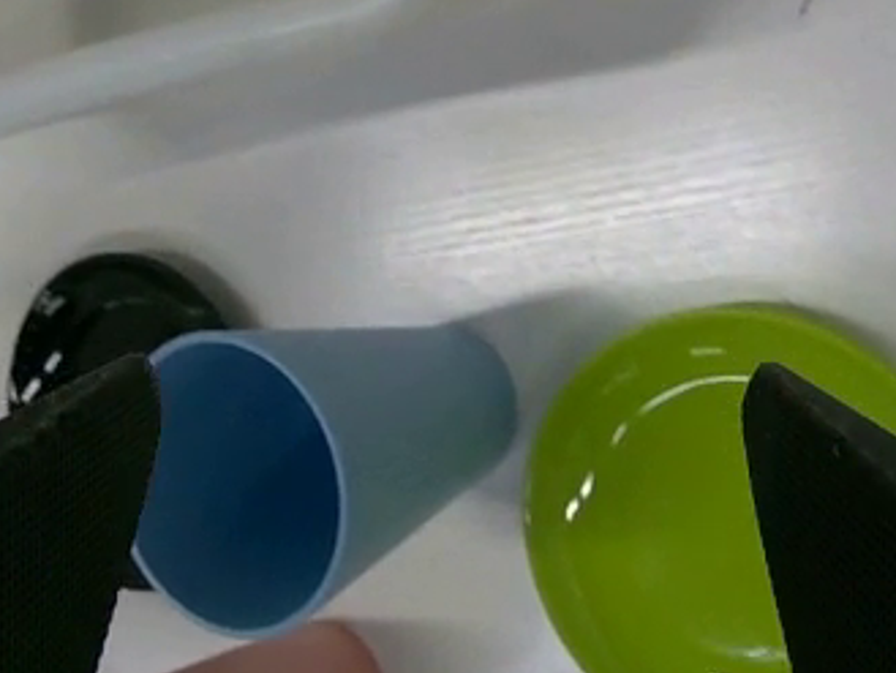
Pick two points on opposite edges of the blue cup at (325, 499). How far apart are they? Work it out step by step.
Physical span: about 7.6 cm
Edge pixels: (321, 331), (328, 601)
Apparent span = sqrt((328 - 321)^2 + (601 - 331)^2) = 270 px
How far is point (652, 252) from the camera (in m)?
0.369
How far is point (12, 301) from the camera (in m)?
0.524
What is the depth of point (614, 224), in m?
0.375
